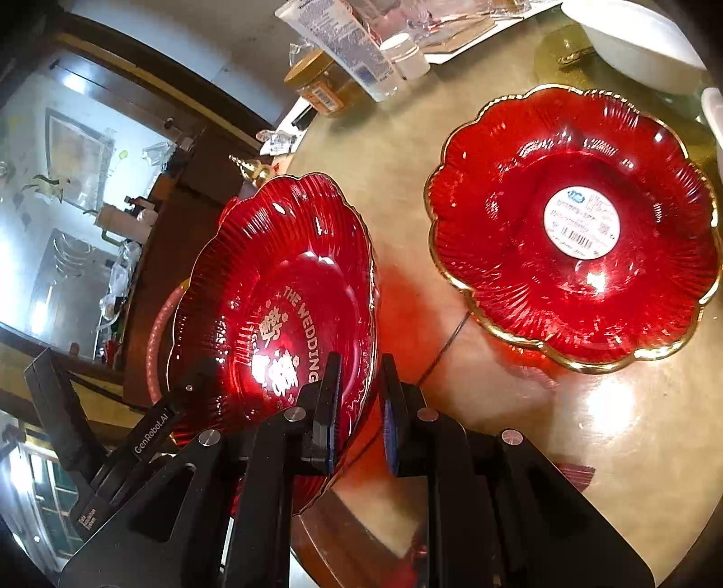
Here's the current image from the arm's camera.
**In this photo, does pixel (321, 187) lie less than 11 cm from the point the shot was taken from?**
No

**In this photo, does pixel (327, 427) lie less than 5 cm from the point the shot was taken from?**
No

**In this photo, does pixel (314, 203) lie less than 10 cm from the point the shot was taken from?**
No

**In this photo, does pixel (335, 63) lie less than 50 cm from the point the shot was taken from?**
Yes

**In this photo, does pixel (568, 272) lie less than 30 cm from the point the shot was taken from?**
Yes

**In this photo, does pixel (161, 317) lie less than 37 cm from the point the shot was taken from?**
No

